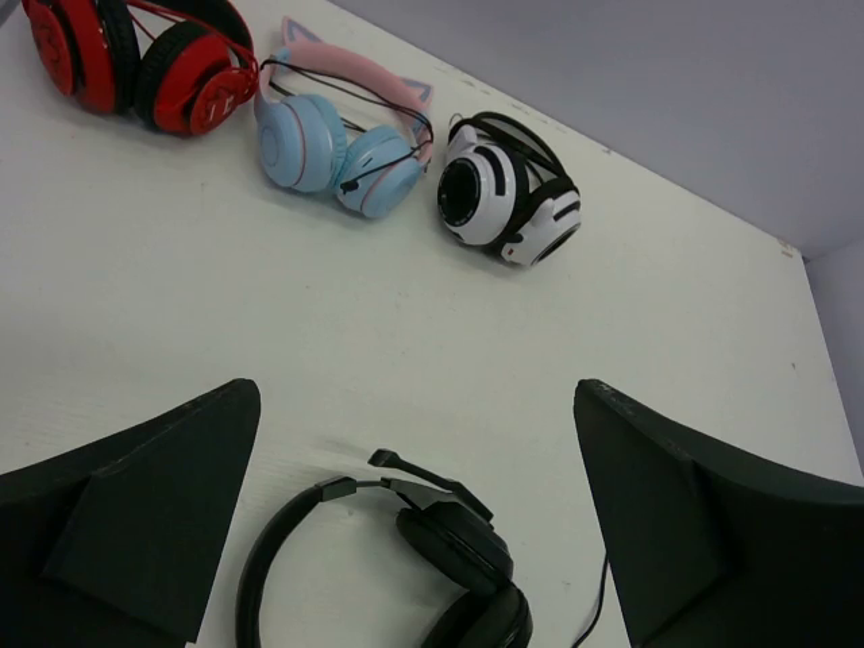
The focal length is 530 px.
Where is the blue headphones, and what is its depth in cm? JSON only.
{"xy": [307, 154], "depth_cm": 42.5}
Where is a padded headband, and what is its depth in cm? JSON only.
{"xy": [328, 60], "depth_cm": 53.4}
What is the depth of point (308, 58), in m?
0.521
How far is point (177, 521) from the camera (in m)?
0.105
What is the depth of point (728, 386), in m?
0.671
